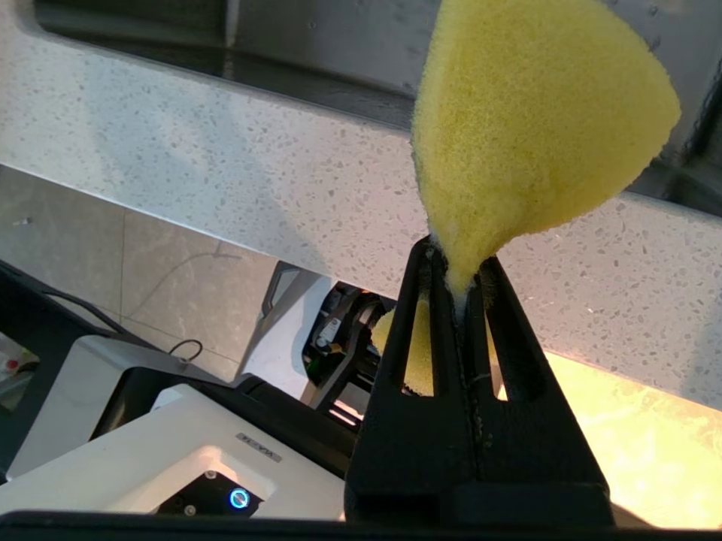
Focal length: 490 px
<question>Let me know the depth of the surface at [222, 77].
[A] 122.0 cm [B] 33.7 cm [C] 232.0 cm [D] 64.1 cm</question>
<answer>B</answer>
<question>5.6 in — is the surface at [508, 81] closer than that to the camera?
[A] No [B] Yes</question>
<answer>B</answer>
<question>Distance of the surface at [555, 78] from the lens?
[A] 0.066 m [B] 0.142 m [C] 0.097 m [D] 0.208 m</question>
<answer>C</answer>
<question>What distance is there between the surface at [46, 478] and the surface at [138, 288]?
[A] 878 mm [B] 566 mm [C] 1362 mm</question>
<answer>C</answer>
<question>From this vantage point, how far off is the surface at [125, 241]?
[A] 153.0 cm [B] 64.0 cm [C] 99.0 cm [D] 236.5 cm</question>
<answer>A</answer>
